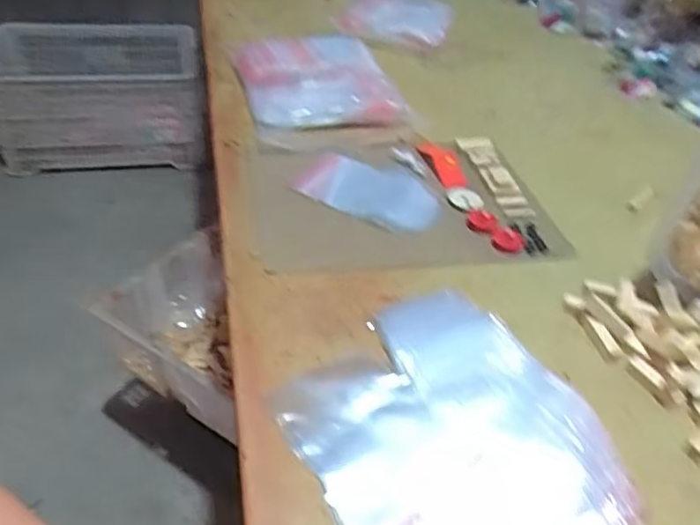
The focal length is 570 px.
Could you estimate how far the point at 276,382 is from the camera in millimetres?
388

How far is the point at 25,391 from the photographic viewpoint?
121.1cm

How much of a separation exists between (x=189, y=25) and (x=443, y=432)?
94.57 inches

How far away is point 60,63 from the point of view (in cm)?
188.5

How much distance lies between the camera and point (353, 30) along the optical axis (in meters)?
0.894

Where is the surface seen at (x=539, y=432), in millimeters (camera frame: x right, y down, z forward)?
(119, 107, 358)

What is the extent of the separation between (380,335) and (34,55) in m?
1.908

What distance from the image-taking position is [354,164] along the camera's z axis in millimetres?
605

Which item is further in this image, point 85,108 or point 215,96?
point 85,108

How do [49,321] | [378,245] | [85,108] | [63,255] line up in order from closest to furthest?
[378,245] < [49,321] < [63,255] < [85,108]

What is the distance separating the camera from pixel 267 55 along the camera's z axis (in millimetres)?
764

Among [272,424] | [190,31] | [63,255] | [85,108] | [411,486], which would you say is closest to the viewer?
[411,486]

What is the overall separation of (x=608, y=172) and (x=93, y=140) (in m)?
1.749

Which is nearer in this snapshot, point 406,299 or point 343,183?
point 406,299

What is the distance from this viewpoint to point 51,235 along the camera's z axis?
152.6 cm

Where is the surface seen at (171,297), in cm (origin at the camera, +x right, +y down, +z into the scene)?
(-33.8, 6.6, 107.8)

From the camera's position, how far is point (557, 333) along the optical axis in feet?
1.467

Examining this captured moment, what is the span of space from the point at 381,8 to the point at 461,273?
25.26 inches

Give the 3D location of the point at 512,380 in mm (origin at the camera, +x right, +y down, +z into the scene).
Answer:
(112, 81, 394)

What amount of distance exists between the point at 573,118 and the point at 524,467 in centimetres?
54.2

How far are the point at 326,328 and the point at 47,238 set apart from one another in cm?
135.0

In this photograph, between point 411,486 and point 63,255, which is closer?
point 411,486

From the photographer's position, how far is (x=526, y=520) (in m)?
0.312
